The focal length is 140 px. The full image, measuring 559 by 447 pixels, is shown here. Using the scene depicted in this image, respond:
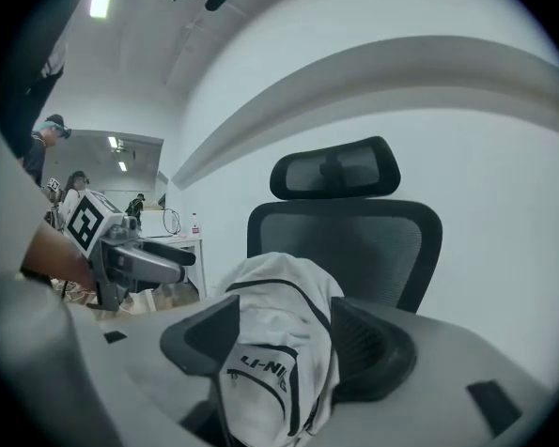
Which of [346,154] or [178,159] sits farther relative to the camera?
[178,159]

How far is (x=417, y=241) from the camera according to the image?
22.1cm

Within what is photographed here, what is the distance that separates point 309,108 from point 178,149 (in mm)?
1741

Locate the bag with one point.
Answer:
(276, 346)

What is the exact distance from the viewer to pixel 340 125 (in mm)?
414

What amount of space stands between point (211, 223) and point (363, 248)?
1.07 m

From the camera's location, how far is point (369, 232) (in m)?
0.29

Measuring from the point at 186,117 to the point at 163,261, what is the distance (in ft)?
6.86

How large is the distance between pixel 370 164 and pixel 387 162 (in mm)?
45

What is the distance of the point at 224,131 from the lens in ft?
2.44

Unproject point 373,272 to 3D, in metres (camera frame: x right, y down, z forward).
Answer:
(0.214, 0.114, 0.278)

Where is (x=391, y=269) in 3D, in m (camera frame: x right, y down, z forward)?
(0.244, 0.102, 0.253)

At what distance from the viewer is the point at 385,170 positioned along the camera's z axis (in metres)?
0.25

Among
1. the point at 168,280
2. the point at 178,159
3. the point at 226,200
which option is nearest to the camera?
the point at 168,280

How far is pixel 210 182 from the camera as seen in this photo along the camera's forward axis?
108.4cm

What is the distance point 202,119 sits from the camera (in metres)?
0.92

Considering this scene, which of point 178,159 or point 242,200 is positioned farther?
point 178,159

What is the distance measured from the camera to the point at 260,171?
687 mm
